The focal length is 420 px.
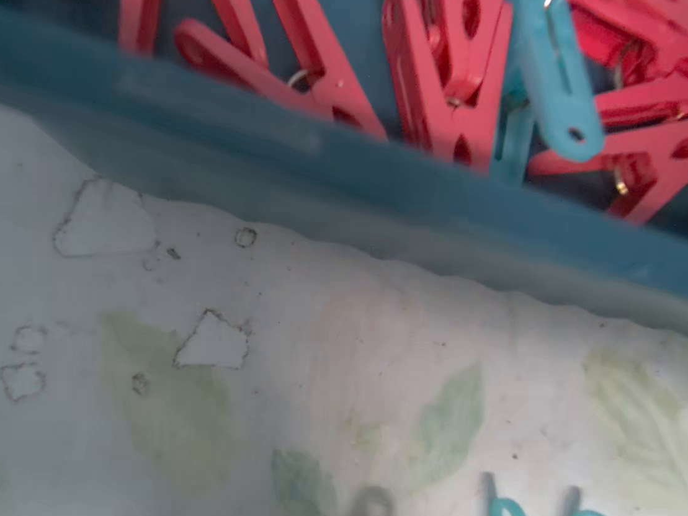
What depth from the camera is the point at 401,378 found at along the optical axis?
0.344ft

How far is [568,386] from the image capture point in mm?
117

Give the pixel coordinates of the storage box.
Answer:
(250, 137)

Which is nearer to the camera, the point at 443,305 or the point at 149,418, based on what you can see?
the point at 149,418

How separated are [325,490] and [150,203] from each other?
76mm

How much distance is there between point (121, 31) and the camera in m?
0.09

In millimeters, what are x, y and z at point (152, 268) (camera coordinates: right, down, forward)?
(-44, 3, 94)

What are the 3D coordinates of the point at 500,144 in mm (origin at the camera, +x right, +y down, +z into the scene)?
(38, -25, 111)

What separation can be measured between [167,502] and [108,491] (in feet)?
0.04

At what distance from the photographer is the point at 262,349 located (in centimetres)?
9.7

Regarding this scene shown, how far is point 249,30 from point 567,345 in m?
0.11

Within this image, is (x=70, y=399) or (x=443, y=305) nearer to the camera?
(x=70, y=399)

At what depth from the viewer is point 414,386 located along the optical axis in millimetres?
106

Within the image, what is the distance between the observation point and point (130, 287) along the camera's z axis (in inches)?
3.63

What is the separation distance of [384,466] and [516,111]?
0.293ft

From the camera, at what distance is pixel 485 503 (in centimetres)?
10.6

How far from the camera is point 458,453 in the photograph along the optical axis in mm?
106
